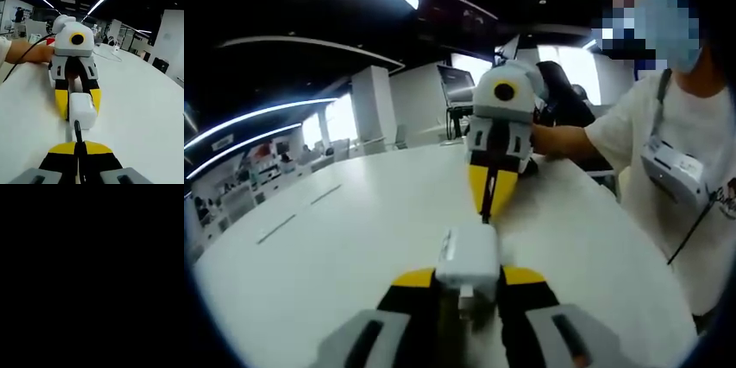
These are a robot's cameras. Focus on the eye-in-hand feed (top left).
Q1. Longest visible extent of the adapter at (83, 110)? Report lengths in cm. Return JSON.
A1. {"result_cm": 5.7}

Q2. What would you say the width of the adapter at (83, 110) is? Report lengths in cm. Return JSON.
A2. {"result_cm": 3.8}

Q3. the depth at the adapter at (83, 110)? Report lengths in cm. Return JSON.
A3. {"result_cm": 15.5}

